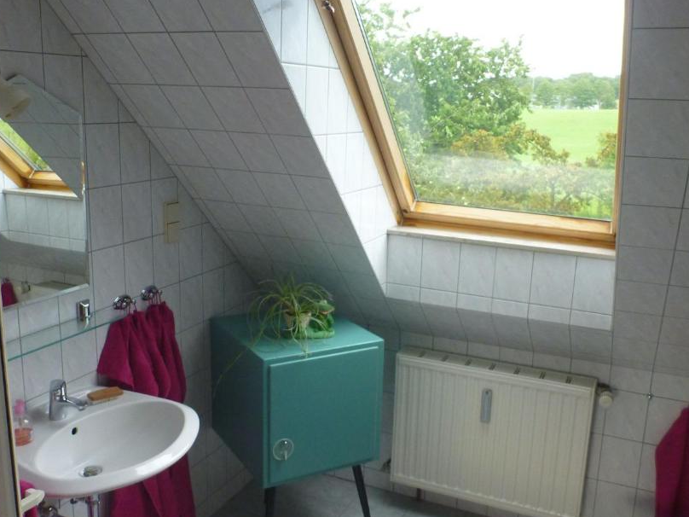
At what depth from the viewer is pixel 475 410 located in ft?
9.44

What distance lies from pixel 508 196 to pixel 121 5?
4.66 ft

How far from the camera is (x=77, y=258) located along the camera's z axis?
216 centimetres

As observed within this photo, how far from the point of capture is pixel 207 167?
2.42 m

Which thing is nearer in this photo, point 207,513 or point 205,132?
point 205,132

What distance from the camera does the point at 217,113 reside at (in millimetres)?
2124

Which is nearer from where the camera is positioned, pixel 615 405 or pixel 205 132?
pixel 205 132

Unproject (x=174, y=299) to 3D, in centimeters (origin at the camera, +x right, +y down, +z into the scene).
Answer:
(-64, 15, 264)

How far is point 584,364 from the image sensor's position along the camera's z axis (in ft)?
9.10

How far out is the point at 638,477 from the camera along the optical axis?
277cm

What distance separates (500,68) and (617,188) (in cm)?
55

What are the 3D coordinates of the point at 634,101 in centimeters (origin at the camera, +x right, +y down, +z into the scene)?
(68, -37, 167)

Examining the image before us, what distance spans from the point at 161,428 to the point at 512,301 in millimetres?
1301

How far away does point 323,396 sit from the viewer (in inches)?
101

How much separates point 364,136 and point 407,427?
1.30 m

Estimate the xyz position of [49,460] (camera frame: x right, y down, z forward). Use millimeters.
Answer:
(-832, 570, 1970)

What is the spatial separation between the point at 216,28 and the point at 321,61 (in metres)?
0.39

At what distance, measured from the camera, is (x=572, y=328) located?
2569 millimetres

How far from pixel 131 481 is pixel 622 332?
170 cm

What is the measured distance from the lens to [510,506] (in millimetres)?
2888

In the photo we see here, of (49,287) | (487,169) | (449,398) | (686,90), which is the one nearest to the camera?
(686,90)

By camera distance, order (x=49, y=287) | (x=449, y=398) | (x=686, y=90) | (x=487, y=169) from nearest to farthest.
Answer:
(x=686, y=90) → (x=49, y=287) → (x=487, y=169) → (x=449, y=398)

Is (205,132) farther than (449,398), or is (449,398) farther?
(449,398)
